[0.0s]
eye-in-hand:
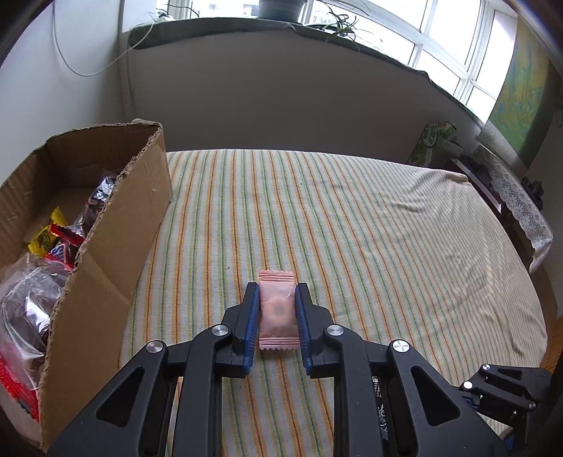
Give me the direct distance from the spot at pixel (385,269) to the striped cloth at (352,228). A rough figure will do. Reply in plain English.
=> They're about 0.04 m apart.
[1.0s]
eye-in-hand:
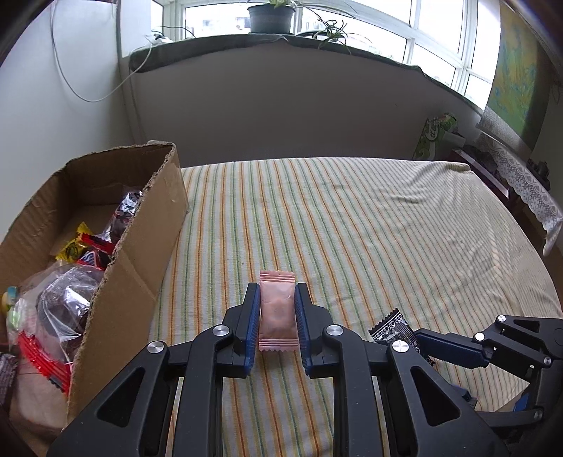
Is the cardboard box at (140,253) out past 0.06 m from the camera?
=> yes
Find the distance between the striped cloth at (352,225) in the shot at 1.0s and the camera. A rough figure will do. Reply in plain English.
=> 0.19 m.
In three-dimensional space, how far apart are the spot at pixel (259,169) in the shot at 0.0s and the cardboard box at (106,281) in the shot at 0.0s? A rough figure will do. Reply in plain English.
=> ~0.16 m
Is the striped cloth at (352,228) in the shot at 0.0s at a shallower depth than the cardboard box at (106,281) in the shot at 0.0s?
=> no
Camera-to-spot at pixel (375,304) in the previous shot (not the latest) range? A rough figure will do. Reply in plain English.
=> 0.13 m from the camera.
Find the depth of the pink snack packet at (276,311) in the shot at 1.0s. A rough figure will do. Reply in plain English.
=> It's roughly 0.12 m from the lens.
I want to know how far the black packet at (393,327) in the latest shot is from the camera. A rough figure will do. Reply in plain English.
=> Maybe 0.11 m.
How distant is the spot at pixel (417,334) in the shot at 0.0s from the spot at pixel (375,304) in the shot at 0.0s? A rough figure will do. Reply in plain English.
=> I get 0.04 m.
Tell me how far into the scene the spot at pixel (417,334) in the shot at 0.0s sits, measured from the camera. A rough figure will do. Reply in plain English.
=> Close to 0.12 m.
